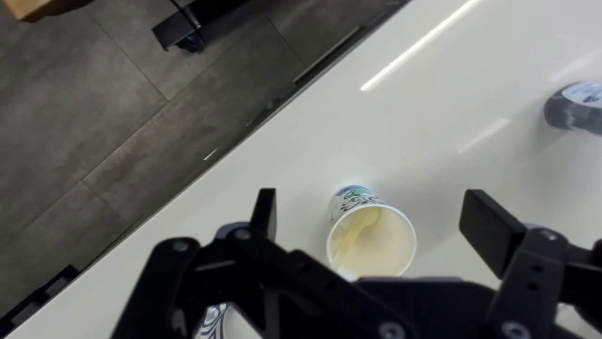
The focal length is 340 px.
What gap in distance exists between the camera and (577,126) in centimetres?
37.0

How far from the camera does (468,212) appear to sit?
154mm

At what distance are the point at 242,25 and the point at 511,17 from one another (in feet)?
3.050

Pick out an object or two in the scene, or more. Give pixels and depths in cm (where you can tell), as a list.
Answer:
- pale spoon-like utensil [353,235]: 41.4 cm
- cup [376,249]

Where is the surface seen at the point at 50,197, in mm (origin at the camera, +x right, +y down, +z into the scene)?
(-949, 100, 1297)

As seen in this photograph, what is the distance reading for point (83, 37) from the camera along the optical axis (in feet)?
3.752

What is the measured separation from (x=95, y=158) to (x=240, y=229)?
1361mm

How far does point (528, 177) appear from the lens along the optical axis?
438 millimetres

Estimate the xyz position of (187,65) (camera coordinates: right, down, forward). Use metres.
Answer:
(-0.392, -0.360, 1.177)

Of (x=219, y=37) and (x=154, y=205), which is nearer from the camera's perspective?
(x=219, y=37)

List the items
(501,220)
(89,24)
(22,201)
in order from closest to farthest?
1. (501,220)
2. (89,24)
3. (22,201)

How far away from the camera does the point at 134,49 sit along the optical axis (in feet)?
3.803

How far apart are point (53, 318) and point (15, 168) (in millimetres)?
1071

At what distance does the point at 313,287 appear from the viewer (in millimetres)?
84

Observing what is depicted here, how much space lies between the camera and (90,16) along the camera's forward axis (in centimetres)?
112.6

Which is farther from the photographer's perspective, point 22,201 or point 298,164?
point 22,201

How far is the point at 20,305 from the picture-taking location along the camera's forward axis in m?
1.365

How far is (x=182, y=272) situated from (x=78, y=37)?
1.349m
